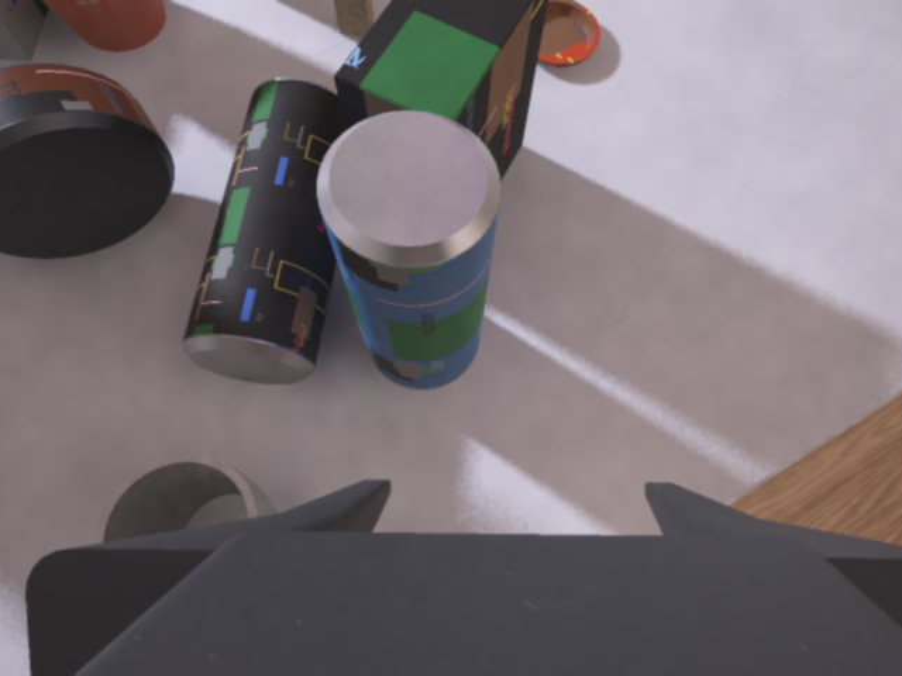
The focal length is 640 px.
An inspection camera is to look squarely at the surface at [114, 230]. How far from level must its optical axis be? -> about 0°
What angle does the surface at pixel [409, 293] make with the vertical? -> about 0°
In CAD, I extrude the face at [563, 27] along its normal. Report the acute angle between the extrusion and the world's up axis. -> about 0°
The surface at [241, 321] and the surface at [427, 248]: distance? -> about 109 mm
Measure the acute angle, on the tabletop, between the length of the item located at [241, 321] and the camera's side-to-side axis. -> about 83°
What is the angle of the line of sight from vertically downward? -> about 20°
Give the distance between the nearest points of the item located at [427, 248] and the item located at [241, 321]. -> about 16 mm
